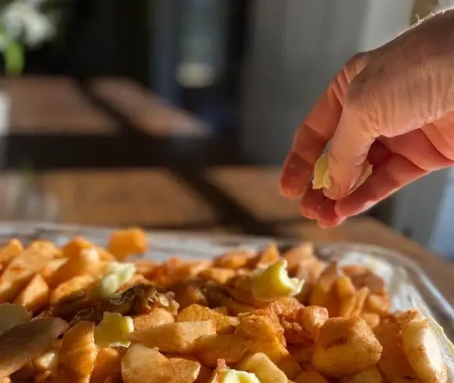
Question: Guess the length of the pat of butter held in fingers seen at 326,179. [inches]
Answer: Around 1.2 inches

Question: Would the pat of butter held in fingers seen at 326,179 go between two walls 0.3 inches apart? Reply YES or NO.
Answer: NO

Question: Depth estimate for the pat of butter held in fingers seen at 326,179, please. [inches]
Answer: Around 18.8 inches

